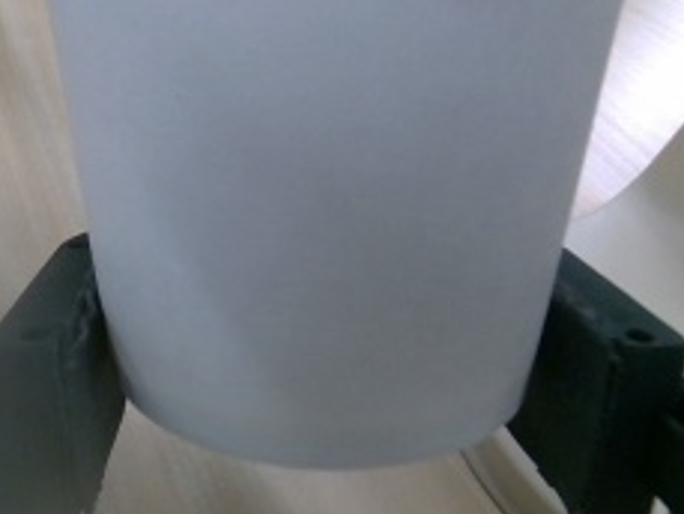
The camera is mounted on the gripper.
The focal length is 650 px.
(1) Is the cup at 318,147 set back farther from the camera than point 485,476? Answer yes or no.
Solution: No.
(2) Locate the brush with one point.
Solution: No brush in view.
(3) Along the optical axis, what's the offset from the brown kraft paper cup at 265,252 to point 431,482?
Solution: Not in frame.
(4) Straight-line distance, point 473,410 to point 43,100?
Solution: 0.179m.
